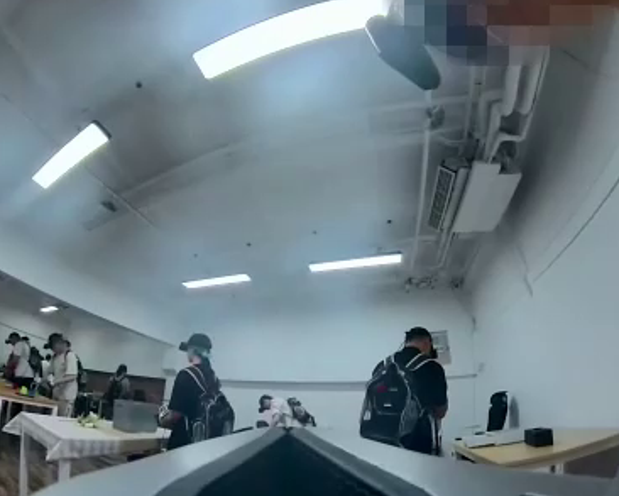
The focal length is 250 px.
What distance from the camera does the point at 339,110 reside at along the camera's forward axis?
234.3cm

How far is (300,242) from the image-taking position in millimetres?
3886

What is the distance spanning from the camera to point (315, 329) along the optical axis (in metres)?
4.30

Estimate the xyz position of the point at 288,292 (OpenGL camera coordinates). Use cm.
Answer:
(-40.2, -83.1, -477.9)

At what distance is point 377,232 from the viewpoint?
3665 mm

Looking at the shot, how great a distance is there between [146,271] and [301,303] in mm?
3101

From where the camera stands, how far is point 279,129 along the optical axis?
2.42m

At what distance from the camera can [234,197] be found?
10.298 feet

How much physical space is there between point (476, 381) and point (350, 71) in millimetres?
4381

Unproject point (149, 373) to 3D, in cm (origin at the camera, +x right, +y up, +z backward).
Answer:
(-357.4, -267.6, -456.8)

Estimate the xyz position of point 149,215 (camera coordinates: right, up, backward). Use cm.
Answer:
(-226.9, 53.6, -331.6)

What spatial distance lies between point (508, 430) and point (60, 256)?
542.9 centimetres

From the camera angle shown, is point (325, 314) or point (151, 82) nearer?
point (151, 82)

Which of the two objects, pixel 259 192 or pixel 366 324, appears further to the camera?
pixel 366 324

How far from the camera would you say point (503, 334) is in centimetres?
272.7

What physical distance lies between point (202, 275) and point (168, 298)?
111.1 centimetres

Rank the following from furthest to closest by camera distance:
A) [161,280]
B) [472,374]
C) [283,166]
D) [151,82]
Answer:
[161,280] > [472,374] > [283,166] > [151,82]

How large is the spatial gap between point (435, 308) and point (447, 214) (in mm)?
2123

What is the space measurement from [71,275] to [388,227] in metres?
4.70

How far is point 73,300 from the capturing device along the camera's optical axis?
2.84m

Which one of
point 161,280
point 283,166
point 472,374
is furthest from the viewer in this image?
point 161,280

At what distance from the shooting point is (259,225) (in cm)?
357.3

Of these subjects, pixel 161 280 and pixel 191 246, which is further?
pixel 161 280
